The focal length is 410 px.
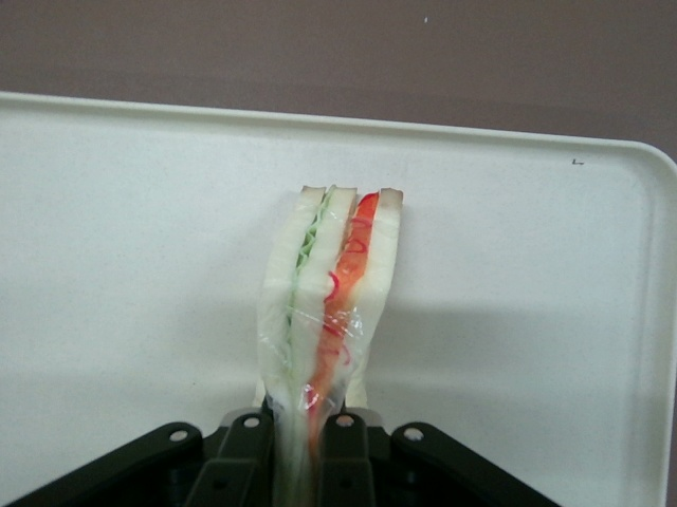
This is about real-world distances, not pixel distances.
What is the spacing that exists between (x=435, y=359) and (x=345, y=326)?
9.7 centimetres

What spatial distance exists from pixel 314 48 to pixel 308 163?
59mm

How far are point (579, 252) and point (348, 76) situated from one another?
0.152 meters

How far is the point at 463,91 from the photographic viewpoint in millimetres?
211

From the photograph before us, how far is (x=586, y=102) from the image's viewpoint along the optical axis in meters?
0.214

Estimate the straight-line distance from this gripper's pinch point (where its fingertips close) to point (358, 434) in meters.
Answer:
0.055

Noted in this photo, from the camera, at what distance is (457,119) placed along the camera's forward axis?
211 mm

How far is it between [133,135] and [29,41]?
0.068 metres

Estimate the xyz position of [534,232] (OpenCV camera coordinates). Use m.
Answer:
(0.101, -0.014, 0.214)

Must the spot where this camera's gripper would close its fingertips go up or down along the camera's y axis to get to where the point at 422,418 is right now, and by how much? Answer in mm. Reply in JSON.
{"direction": "down", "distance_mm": 31}

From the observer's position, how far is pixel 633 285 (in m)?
0.217

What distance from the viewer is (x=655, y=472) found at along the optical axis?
0.716ft

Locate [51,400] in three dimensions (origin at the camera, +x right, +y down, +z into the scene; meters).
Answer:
(-0.146, 0.072, 0.206)

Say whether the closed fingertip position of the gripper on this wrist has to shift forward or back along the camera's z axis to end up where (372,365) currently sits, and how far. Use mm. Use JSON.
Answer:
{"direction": "forward", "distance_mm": 49}

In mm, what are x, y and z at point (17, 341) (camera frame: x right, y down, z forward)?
(-162, 41, 204)

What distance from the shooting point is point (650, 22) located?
8.44 inches

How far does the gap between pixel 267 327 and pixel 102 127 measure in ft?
0.482

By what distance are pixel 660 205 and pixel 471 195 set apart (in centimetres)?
10.1

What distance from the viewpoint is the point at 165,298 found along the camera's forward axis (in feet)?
0.679

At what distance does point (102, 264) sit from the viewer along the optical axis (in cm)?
20.5

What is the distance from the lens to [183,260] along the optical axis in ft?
0.679

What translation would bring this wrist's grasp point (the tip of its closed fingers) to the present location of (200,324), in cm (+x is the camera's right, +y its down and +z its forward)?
(-6.0, -1.9, 4.5)
